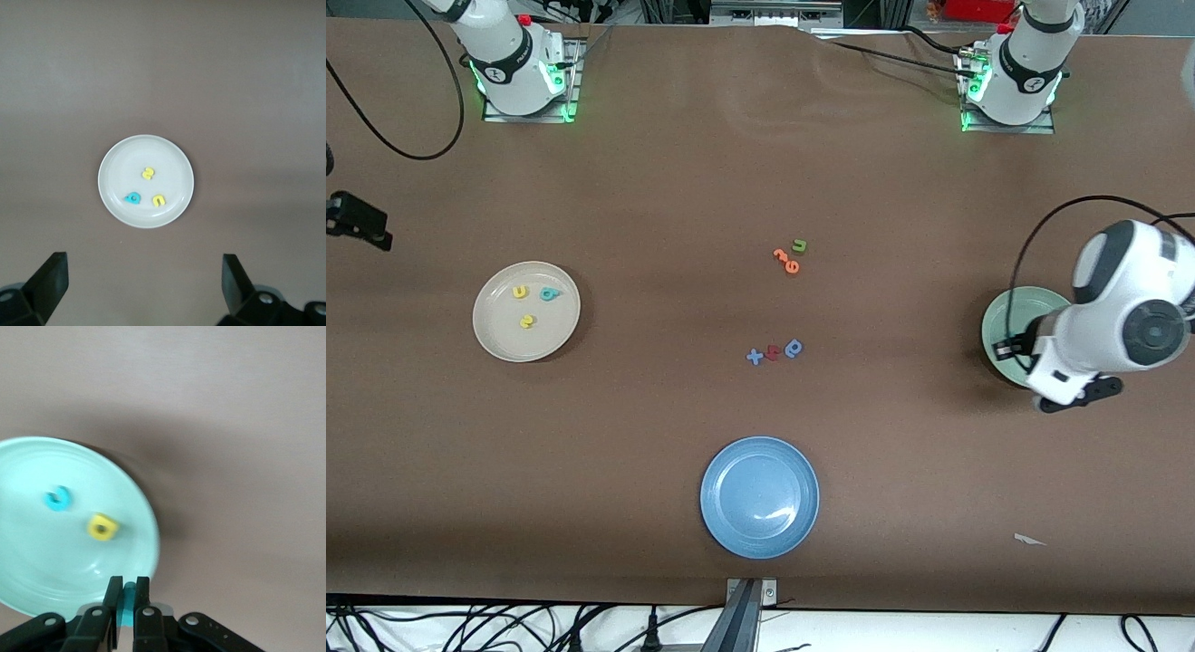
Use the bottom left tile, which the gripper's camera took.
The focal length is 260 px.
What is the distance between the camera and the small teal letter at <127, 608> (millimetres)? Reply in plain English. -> I'd estimate 146 millimetres.
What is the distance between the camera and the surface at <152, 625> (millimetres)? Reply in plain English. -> I'd estimate 106 millimetres.
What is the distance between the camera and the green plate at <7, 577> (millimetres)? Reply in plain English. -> I'd estimate 268 millimetres.
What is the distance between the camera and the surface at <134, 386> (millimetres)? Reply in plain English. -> I'd estimate 219 millimetres.
